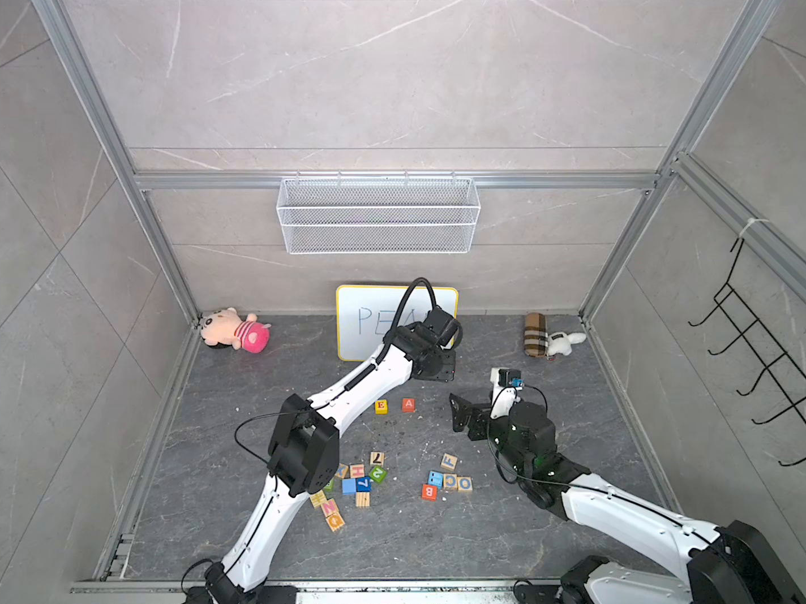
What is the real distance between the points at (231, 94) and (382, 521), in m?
0.910
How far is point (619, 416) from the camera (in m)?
1.019
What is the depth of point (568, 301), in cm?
125.5
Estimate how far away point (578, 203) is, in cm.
99.9
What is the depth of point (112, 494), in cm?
90.4
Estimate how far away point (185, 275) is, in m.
1.159
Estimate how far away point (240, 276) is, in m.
1.157
